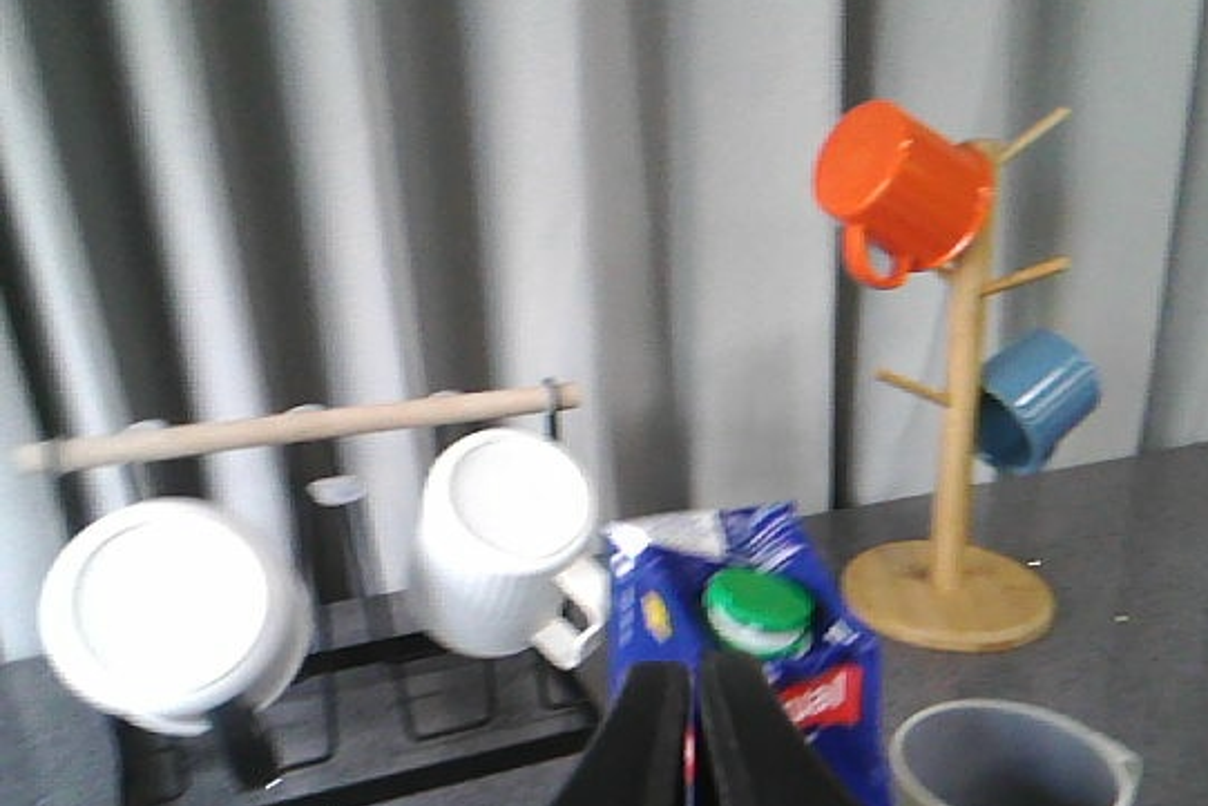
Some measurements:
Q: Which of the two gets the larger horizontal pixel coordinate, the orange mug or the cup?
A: the orange mug
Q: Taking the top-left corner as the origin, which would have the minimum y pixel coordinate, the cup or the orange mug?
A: the orange mug
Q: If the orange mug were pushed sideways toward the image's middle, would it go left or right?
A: left
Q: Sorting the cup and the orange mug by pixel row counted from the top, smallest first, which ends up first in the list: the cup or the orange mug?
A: the orange mug
